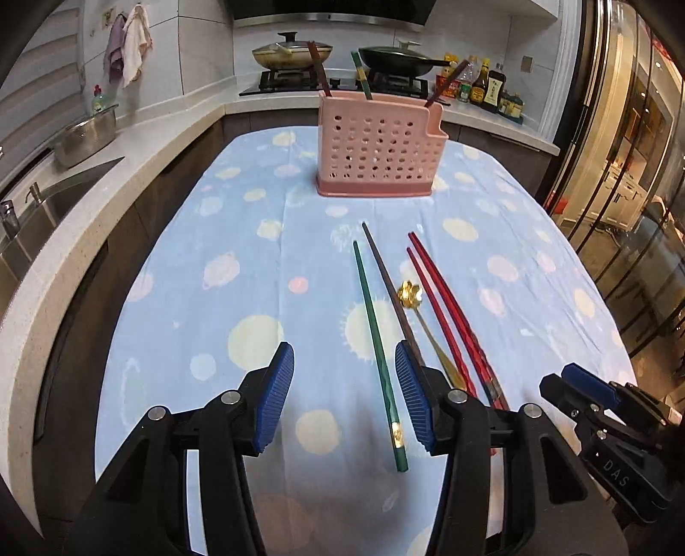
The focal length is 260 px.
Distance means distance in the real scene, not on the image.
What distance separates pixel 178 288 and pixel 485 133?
100.8 cm

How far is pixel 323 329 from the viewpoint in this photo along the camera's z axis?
226mm

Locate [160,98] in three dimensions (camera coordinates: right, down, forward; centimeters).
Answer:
(-60.1, -58.9, 55.2)

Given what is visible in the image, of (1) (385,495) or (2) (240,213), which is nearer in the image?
(1) (385,495)

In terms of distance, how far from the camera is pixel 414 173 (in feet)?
1.18

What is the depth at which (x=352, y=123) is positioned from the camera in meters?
0.28

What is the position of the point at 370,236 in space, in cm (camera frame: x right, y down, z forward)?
(3.2, -4.9, 31.0)

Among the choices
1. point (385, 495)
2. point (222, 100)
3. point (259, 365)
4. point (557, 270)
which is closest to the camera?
point (385, 495)

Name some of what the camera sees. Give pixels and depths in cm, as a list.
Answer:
- red chopsticks (445, 295): 25.8 cm
- brown chopstick (388, 282): 26.3 cm
- gold spoon (414, 304): 24.7 cm
- green chopstick (377, 355): 21.2 cm
- desk (180, 265): 26.0 cm

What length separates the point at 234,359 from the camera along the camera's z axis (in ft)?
0.65

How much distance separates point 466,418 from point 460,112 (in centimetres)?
96.4

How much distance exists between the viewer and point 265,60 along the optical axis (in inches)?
27.36

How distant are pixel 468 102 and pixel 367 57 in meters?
0.56

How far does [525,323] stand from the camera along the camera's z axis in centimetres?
24.2

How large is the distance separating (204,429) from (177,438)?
0.01 meters

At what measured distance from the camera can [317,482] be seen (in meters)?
0.14

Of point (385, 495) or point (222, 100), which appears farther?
point (222, 100)

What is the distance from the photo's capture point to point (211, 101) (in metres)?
0.66
